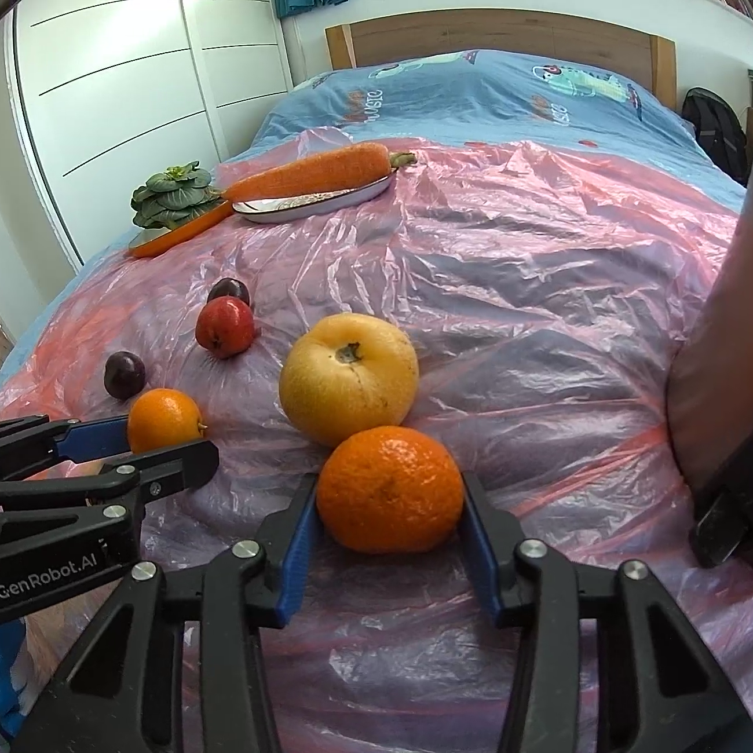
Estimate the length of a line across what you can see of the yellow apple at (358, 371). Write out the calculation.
Physical size ≈ 5.3 cm
Endpoints: (279, 400), (415, 352)
Size in pixels = √((415 - 279)² + (400 - 352)²) = 144 px
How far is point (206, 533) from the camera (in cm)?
11.4
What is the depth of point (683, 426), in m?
0.111
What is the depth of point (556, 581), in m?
0.062
